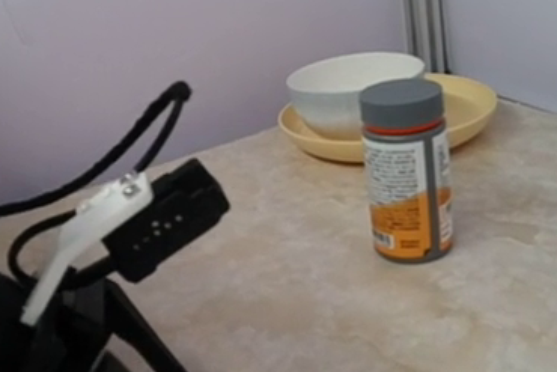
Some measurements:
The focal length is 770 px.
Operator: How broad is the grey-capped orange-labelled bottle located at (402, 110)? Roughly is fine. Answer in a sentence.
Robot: The span of the grey-capped orange-labelled bottle located at (402, 110) from edge to edge is 49mm.
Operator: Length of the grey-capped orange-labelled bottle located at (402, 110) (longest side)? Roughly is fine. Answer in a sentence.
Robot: The estimated length of the grey-capped orange-labelled bottle located at (402, 110) is 114mm.
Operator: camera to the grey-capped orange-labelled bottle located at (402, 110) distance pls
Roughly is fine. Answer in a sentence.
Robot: From the viewpoint of this photo, the grey-capped orange-labelled bottle located at (402, 110) is 431mm away.
